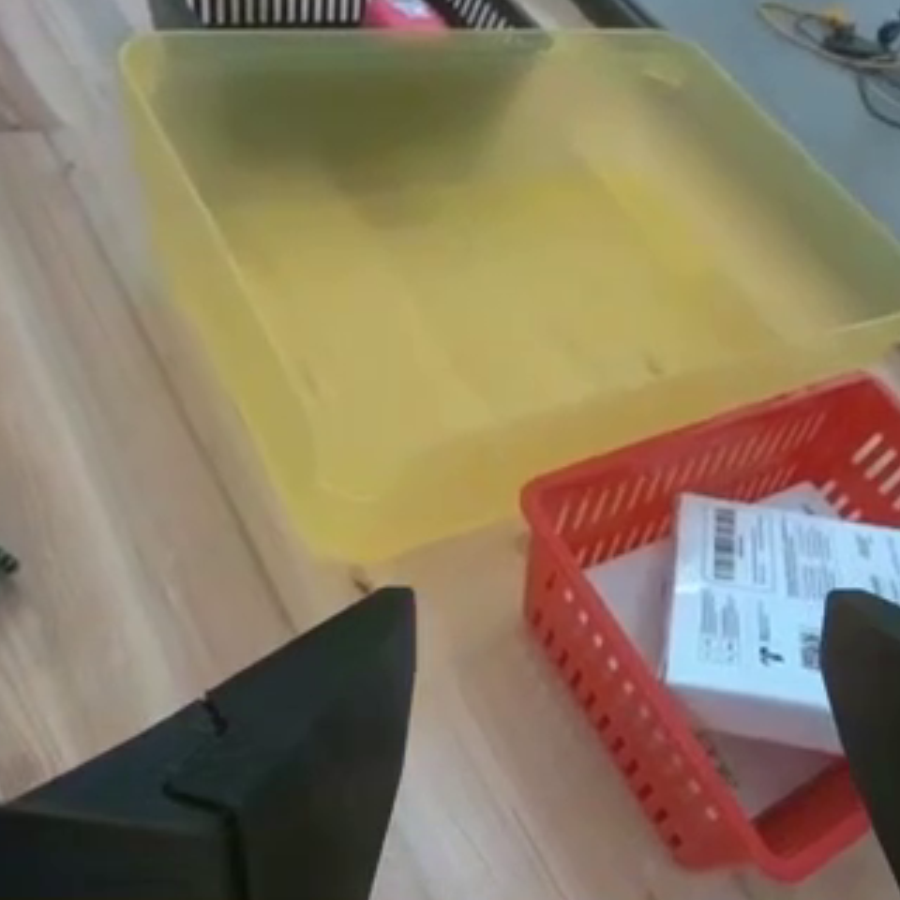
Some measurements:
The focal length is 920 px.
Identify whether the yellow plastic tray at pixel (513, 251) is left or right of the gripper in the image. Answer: left
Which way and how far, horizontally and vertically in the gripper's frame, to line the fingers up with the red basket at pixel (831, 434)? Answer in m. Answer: right 0.093 metres; down 0.048 metres
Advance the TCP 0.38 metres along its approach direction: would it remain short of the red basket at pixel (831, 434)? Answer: no
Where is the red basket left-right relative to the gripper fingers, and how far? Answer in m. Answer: right 0.093 metres
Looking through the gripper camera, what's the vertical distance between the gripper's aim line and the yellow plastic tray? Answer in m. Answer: up 0.003 metres
